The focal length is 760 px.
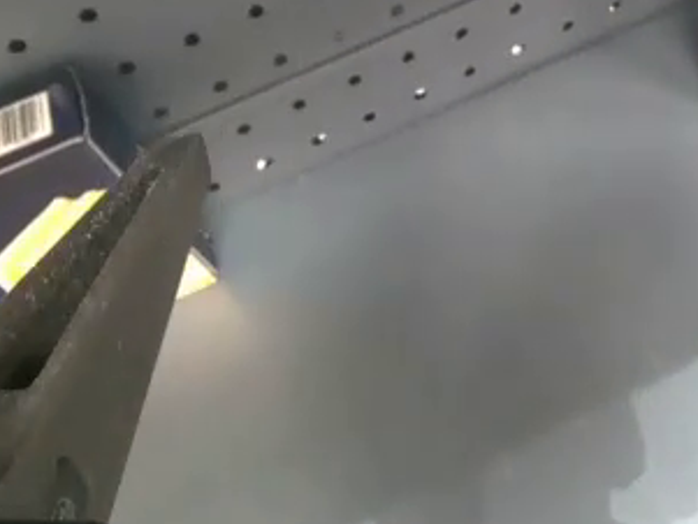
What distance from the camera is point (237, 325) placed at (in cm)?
32.1

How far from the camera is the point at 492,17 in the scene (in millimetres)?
309

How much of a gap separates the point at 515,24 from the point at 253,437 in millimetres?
200

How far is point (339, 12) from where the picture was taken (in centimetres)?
28.4

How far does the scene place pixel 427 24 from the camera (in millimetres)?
301

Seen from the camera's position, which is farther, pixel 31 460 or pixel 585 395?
pixel 585 395

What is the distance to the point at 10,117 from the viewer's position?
0.252 meters

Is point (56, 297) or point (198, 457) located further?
point (198, 457)

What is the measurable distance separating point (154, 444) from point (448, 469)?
0.115 m

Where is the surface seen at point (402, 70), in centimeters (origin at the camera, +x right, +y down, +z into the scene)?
(2.4, -8.1, 31.7)

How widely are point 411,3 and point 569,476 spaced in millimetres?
185

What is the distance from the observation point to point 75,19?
9.95 inches

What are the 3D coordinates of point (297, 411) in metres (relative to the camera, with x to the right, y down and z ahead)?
(-0.017, 0.056, 0.297)

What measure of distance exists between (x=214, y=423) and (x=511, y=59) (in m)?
0.199

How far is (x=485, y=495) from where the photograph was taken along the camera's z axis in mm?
262

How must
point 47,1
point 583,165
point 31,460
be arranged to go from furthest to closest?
point 583,165 > point 47,1 > point 31,460

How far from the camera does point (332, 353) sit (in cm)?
30.4

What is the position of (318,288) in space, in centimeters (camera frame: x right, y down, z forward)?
(-1.0, 1.1, 31.9)

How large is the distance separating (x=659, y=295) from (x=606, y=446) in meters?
0.062

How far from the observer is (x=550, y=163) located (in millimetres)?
318

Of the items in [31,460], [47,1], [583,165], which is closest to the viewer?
[31,460]

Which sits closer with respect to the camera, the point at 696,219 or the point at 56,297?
the point at 56,297

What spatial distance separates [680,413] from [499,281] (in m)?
0.083
